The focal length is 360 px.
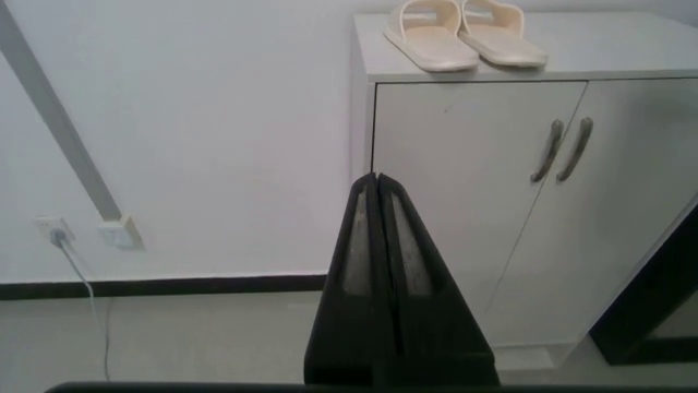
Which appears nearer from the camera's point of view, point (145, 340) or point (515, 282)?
point (515, 282)

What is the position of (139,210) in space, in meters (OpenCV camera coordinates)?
(-0.424, 0.016, 0.728)

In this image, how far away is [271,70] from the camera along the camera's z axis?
1.859 feet

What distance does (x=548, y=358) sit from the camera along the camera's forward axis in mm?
813

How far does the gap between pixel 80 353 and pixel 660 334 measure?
1.233m

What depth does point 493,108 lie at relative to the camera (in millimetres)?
360

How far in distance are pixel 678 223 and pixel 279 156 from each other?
62.6 centimetres

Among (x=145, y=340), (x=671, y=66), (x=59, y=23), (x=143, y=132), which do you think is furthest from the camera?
(x=145, y=340)

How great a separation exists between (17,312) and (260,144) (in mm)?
768

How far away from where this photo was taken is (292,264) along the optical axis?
860 mm

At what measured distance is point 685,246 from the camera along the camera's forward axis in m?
0.584

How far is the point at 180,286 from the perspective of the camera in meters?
0.871

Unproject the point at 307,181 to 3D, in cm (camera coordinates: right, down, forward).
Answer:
(-7.5, -4.1, 70.4)

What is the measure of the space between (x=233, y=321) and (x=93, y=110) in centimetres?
53.6

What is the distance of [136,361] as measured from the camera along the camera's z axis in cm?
78.6

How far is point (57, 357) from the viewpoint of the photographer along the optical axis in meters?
0.790

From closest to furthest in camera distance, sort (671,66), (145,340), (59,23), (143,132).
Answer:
(671,66) → (59,23) → (143,132) → (145,340)

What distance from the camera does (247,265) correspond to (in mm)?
852

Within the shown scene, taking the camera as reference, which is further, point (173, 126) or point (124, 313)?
point (124, 313)

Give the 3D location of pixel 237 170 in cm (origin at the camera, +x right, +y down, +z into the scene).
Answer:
(-20.6, -6.1, 68.0)

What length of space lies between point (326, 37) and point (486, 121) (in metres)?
0.298

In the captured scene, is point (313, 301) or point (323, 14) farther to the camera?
point (313, 301)

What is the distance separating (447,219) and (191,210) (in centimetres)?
53.0
